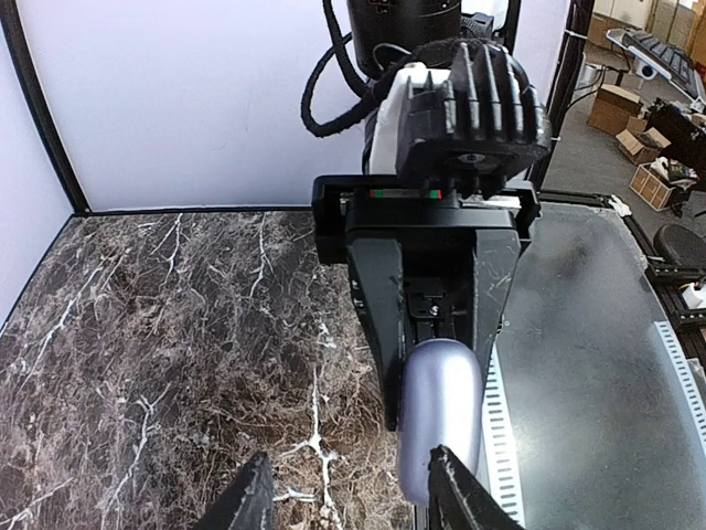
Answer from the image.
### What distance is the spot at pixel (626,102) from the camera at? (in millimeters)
Approximately 2474 millimeters.

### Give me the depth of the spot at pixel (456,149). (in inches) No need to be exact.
Its depth is about 3 inches.

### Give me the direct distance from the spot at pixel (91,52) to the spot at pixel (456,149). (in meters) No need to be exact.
The distance is about 0.76 meters.

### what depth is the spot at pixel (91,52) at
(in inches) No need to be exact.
I'd estimate 20 inches.

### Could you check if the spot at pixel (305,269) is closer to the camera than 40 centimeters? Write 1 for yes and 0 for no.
0

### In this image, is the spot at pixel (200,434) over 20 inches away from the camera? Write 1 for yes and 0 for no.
0

